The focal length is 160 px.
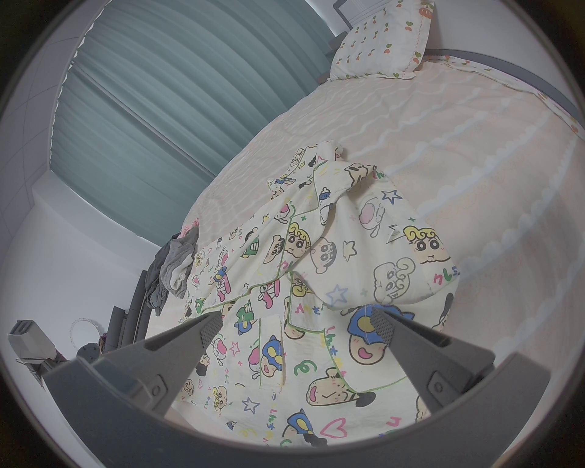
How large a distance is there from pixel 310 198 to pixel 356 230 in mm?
101

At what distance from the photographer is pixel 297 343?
0.146 meters

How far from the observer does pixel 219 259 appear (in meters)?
0.366

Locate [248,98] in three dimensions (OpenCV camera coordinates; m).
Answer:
(-0.363, -1.134, 1.036)

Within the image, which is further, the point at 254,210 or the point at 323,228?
the point at 254,210

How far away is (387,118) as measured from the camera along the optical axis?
23.7 cm

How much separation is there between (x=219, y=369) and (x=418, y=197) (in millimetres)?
371

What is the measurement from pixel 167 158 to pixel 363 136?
70.24 inches

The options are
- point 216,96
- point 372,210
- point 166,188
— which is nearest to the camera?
point 372,210

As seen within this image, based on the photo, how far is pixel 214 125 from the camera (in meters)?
1.140

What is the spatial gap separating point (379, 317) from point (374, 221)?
11.5 cm

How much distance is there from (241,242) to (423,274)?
0.310 meters

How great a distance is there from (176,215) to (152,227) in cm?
49.0

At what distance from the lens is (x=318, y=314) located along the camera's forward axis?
0.150m

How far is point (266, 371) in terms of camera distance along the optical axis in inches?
6.17

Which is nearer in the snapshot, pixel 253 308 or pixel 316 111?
pixel 253 308

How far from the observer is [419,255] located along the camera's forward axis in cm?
11.6

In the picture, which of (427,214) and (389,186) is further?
(389,186)

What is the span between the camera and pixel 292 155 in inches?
16.27

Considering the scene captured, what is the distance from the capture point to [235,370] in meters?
0.180

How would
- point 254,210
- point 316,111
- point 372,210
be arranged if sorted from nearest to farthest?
point 372,210
point 254,210
point 316,111

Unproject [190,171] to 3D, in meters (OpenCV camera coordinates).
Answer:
(-1.041, -0.648, 1.384)

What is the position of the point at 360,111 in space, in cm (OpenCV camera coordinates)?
(17.4, -30.9, 31.7)
